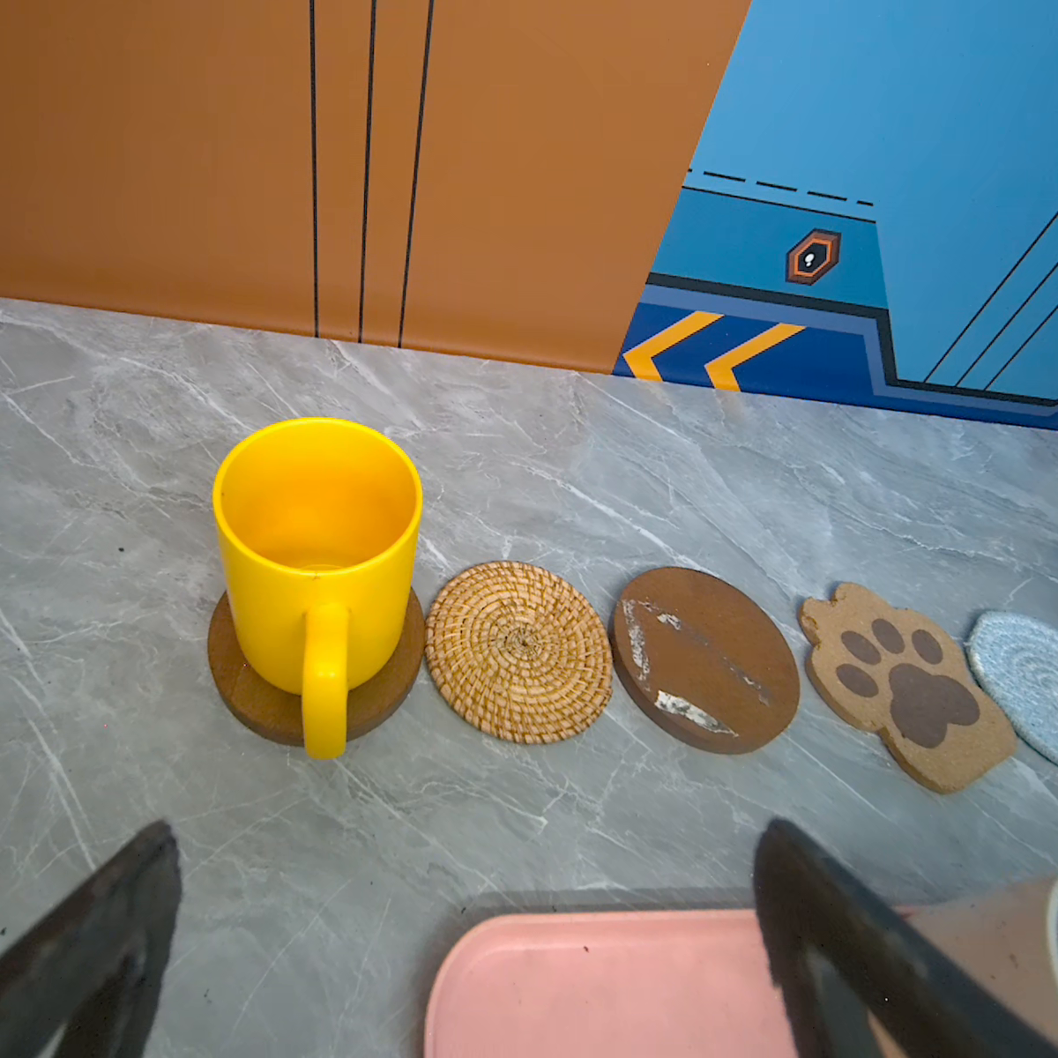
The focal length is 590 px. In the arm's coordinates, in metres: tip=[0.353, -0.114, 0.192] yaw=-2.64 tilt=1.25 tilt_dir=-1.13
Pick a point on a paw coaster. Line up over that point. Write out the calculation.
Paw coaster: pixel (887, 666)
Where the gripper would land: (369, 1025)
Offset right in the picture ~ 0.297 m
Offset up in the picture ~ 0.162 m
Picture right, in the arm's axes = (cos(yaw), sin(yaw)) = (cos(-2.64), sin(-2.64)) = (-0.877, -0.481)
Picture up, in the arm's axes = (-sin(yaw), cos(yaw)) = (0.481, -0.877)
Move = offset right * picture right + offset up * picture up = 0.297 * (-0.877, -0.481) + 0.162 * (0.481, -0.877) = (-0.183, -0.285) m
New position = tip + move = (0.353, -0.114) + (-0.183, -0.285) = (0.170, -0.399) m
Distance to move = sqrt((-0.183)**2 + (-0.285)**2) = 0.339 m
Lined up before the move (within 0.02 m)? 0.339 >= 0.02, so no
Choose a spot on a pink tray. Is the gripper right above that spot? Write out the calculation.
Pink tray: pixel (640, 982)
Where the gripper would land: (369, 1025)
Offset right in the picture ~ 0.107 m
Offset up in the picture ~ 0.013 m
Picture right, in the arm's axes = (cos(yaw), sin(yaw)) = (cos(-2.64), sin(-2.64)) = (-0.877, -0.481)
Picture up, in the arm's axes = (-sin(yaw), cos(yaw)) = (0.481, -0.877)
Move = offset right * picture right + offset up * picture up = 0.107 * (-0.877, -0.481) + 0.013 * (0.481, -0.877) = (-0.088, -0.063) m
New position = tip + move = (0.353, -0.114) + (-0.088, -0.063) = (0.265, -0.177) m
Distance to move = sqrt((-0.088)**2 + (-0.063)**2) = 0.108 m
Lined up (within 0.02 m)? 0.108 >= 0.02, so no
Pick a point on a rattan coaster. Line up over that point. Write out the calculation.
Rattan coaster: pixel (517, 641)
Where the gripper would land: (369, 1025)
Offset right in the picture ~ 0.063 m
Offset up in the picture ~ 0.157 m
Picture right, in the arm's axes = (cos(yaw), sin(yaw)) = (cos(-2.64), sin(-2.64)) = (-0.877, -0.481)
Picture up, in the arm's axes = (-sin(yaw), cos(yaw)) = (0.481, -0.877)
Move = offset right * picture right + offset up * picture up = 0.063 * (-0.877, -0.481) + 0.157 * (0.481, -0.877) = (0.020, -0.168) m
New position = tip + move = (0.353, -0.114) + (0.020, -0.168) = (0.373, -0.282) m
Distance to move = sqrt(0.020**2 + (-0.168)**2) = 0.169 m
Lined up before the move (within 0.02 m)? 0.169 >= 0.02, so no
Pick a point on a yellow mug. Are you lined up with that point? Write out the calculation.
Yellow mug: pixel (316, 487)
Where the gripper would land: (369, 1025)
Offset right in the picture ~ -0.051 m
Offset up in the picture ~ 0.176 m
Picture right, in the arm's axes = (cos(yaw), sin(yaw)) = (cos(-2.64), sin(-2.64)) = (-0.877, -0.481)
Picture up, in the arm's axes = (-sin(yaw), cos(yaw)) = (0.481, -0.877)
Move = offset right * picture right + offset up * picture up = -0.051 * (-0.877, -0.481) + 0.176 * (0.481, -0.877) = (0.129, -0.130) m
New position = tip + move = (0.353, -0.114) + (0.129, -0.130) = (0.482, -0.244) m
Distance to move = sqrt(0.129**2 + (-0.130)**2) = 0.183 m
Lined up (within 0.02 m)? 0.183 >= 0.02, so no
